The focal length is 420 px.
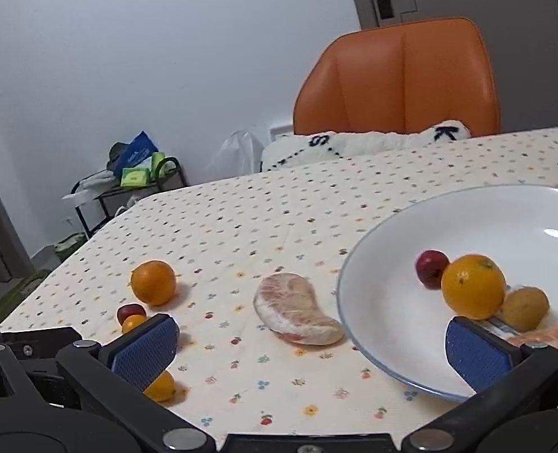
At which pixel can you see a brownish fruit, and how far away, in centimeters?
(525, 308), 20.0 centimeters

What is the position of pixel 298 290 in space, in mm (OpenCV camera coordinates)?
(14, 47, 306)

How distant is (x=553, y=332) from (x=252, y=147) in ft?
5.325

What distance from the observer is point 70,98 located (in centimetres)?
209.2

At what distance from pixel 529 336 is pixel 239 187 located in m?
0.465

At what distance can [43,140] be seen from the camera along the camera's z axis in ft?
7.489

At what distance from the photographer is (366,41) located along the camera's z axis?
0.864 m

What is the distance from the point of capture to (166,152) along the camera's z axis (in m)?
2.091

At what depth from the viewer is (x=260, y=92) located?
71.63 inches

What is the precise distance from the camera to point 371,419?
0.655 feet

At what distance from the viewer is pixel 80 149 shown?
2.234 meters

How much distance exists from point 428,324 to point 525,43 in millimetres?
1663

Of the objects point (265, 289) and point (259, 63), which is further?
point (259, 63)

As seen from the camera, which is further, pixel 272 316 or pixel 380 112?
pixel 380 112

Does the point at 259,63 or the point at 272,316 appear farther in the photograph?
the point at 259,63

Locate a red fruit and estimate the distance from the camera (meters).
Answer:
[430, 267], 0.263 meters

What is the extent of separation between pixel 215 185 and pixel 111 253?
7.77 inches

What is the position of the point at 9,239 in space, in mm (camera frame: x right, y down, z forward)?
(-1840, 98, 2443)

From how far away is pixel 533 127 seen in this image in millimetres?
1541
